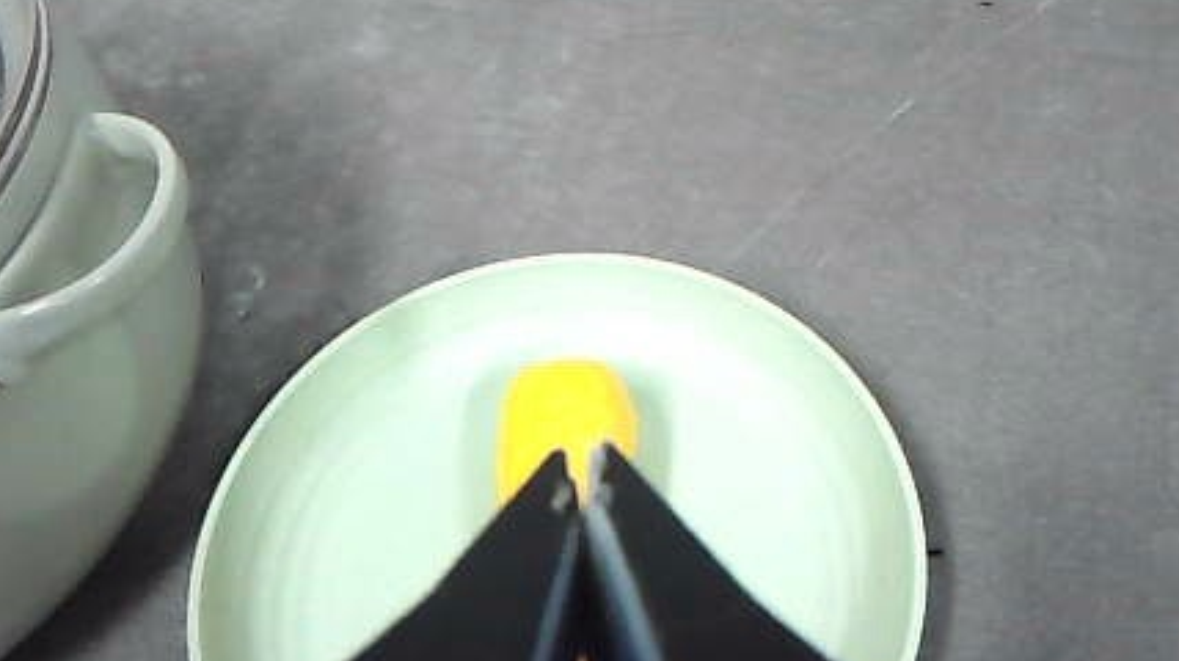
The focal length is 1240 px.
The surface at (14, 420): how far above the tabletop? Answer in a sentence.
It's 8.8 cm up.
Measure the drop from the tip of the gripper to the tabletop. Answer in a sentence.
I'd estimate 21.4 cm.
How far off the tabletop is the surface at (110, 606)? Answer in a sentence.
It's 0.0 cm up.
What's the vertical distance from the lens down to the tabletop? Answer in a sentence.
The camera is at 33.1 cm.
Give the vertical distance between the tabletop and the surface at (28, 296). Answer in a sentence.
Its height is 11.2 cm.
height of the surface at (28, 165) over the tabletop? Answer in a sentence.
It's 12.8 cm up.
